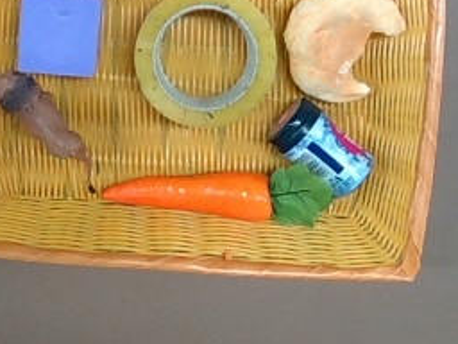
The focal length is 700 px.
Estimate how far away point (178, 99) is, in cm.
57.0
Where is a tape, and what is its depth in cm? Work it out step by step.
Pixel: (194, 111)
Opposite edges: (135, 57), (276, 57)
Size in pixels = 276 - 135 = 141 px
Physical size: about 11.4 cm
Distance from the camera = focal length * physical size / size in pixels = 700 * 11.4 / 141 = 56.6 cm
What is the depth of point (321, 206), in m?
0.560
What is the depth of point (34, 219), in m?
0.571
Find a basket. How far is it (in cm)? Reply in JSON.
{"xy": [8, 201], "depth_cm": 58.5}
